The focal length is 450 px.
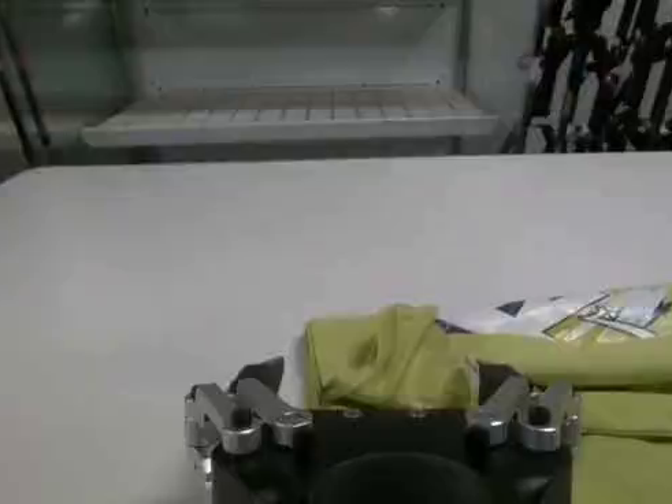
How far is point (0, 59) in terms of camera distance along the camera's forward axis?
81.3 centimetres

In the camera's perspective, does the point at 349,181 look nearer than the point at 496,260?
No

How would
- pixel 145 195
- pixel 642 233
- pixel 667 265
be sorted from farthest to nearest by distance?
pixel 145 195
pixel 642 233
pixel 667 265

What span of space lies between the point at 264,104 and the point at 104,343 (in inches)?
37.97

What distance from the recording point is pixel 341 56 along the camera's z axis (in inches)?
49.75

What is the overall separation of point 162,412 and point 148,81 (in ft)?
4.123

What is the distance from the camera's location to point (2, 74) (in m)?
0.825

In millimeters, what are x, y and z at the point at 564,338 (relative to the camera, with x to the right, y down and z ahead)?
(136, 52, 263)

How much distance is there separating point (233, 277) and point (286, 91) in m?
1.036

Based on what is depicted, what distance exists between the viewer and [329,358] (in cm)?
24.4

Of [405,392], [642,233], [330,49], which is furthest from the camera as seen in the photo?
[330,49]

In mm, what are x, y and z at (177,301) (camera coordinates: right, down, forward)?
(-109, 35, 314)

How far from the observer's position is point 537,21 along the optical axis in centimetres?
81.5

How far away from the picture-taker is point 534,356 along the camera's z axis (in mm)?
241

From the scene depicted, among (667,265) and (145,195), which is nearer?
(667,265)

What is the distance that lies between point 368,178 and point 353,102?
702 millimetres

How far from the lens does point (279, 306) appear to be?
0.308 metres

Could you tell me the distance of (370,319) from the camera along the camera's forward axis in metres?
0.268

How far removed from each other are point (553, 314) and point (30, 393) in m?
0.301

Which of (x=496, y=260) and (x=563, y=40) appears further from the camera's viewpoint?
(x=563, y=40)

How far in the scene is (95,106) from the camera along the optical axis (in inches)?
41.98

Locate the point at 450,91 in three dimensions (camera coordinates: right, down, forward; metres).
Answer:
(0.320, -0.447, 1.250)

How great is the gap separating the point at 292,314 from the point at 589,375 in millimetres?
178
